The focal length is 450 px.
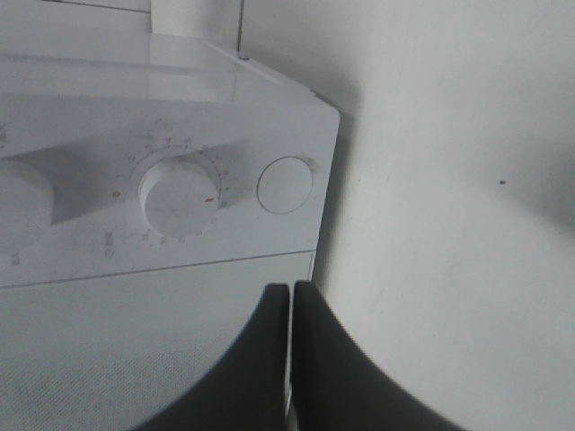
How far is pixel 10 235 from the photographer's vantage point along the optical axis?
195 millimetres

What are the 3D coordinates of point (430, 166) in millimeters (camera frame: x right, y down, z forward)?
(68, -15, 214)

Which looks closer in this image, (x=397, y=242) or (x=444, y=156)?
(x=444, y=156)

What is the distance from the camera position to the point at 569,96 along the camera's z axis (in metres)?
0.152

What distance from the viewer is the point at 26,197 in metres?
0.191

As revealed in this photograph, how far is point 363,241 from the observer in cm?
26.9

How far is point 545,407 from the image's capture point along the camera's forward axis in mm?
164

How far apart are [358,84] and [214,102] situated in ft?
0.303

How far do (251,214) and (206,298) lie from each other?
0.196ft

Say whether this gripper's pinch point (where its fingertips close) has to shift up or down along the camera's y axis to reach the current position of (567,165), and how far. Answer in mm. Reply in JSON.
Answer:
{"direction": "up", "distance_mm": 42}

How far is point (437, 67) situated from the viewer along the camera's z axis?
0.682ft

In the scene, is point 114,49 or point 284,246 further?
point 114,49

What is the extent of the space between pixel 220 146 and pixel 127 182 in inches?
1.94

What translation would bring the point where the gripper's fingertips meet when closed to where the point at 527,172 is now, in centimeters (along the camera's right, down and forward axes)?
(8.9, -4.1, 4.7)

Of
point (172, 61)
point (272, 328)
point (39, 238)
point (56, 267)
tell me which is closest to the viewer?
point (272, 328)

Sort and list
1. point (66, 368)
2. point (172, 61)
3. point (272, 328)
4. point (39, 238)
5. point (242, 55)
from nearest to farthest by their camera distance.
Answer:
point (272, 328) < point (39, 238) < point (66, 368) < point (172, 61) < point (242, 55)

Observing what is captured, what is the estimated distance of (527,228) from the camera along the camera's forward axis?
168 millimetres

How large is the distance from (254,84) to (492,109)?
149 mm

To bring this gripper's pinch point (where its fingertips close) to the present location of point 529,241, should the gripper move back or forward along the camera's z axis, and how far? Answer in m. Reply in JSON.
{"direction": "forward", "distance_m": 0.047}

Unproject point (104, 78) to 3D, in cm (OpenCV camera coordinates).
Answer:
(-9.5, -6.2, 23.4)

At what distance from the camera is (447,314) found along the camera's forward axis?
20.7cm

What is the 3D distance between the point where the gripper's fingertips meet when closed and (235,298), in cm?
16.5

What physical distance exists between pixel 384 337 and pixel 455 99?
134 millimetres

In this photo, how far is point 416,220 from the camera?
0.224 m

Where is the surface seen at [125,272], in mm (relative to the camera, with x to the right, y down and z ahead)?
(-87, 40, 242)

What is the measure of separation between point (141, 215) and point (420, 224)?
0.141 m

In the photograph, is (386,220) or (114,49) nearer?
(386,220)
